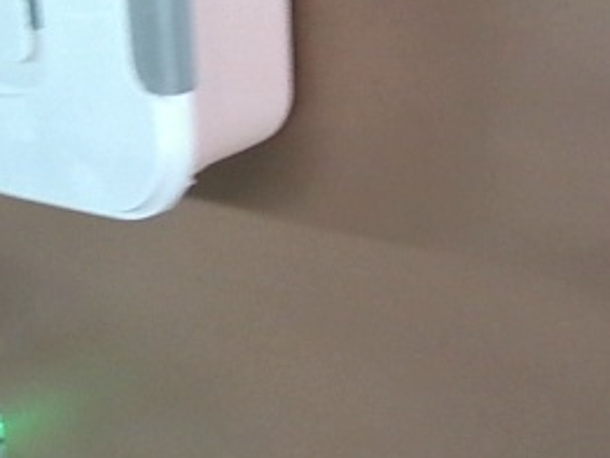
[request] Report the point-to-point distance between pixel column 113, row 178 and pixel column 206, row 431.
1) 0.218 m
2) 0.334 m
[reply] 2
[request] Which sits closer to the camera, pixel column 113, row 178 or pixel column 206, row 431, in this frame?
1) pixel column 113, row 178
2) pixel column 206, row 431
[reply] 1
[request] Find the distance between pixel column 515, row 8 and pixel column 498, row 188.
1) 0.060 m
2) 0.482 m
3) 0.241 m
4) 0.120 m
[reply] 4
[request] what's the real distance pixel column 545, row 368 to pixel column 24, row 15
1) 0.143 m
2) 0.411 m
3) 0.084 m
4) 0.242 m
[reply] 2
